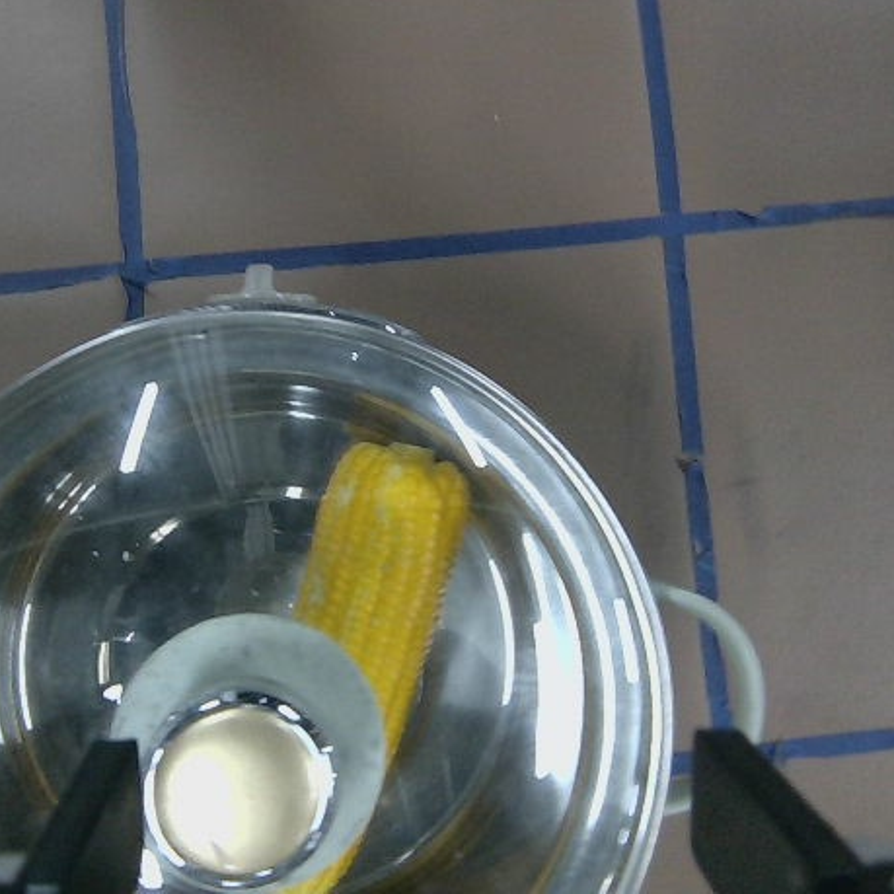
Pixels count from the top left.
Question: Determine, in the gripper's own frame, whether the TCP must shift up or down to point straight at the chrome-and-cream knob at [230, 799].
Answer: Down.

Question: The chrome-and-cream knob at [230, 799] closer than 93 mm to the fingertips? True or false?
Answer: True.

